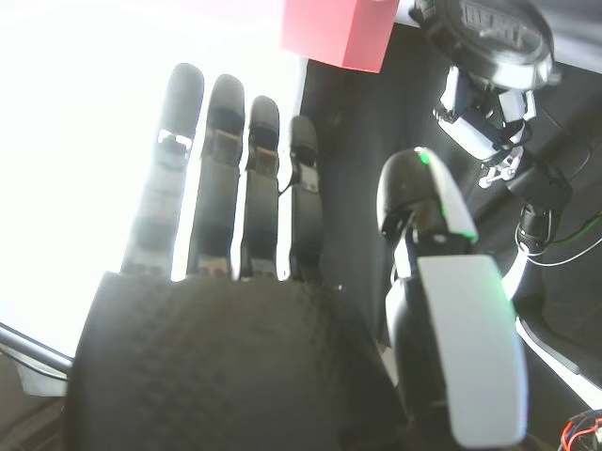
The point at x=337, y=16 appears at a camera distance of 38 cm.
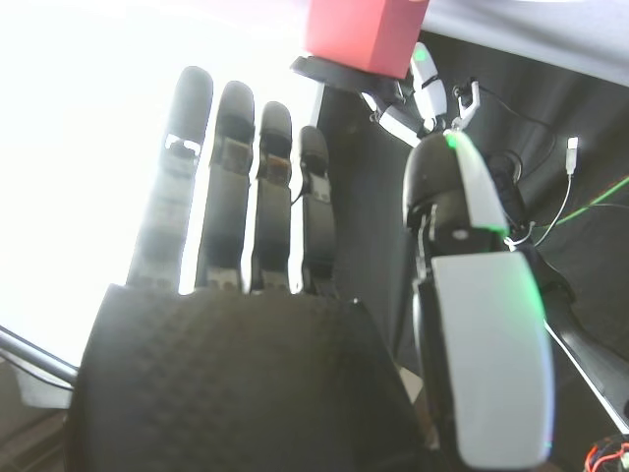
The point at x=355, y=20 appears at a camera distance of 39 cm.
